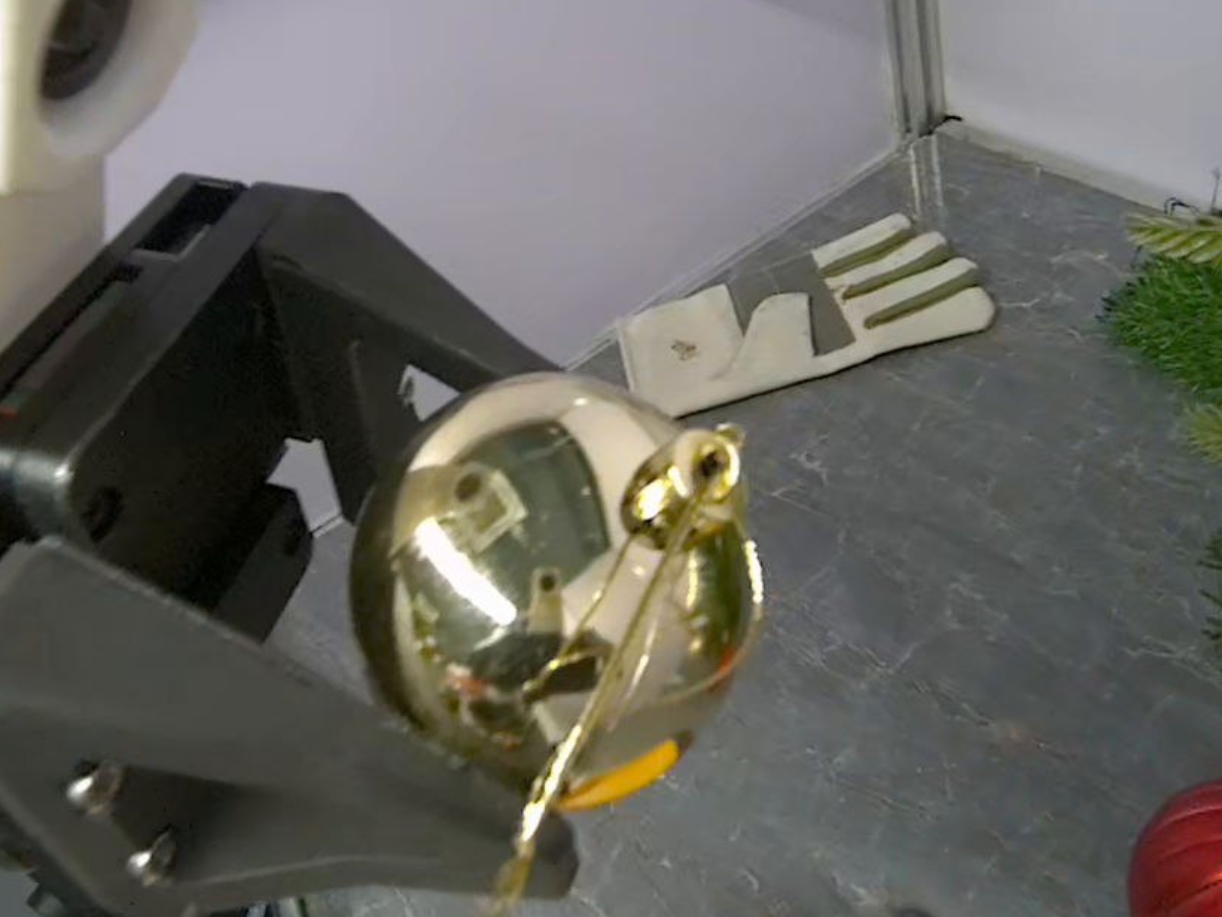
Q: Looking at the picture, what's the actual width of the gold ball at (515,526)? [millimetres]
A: 52mm
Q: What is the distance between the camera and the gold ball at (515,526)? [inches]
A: 5.0in
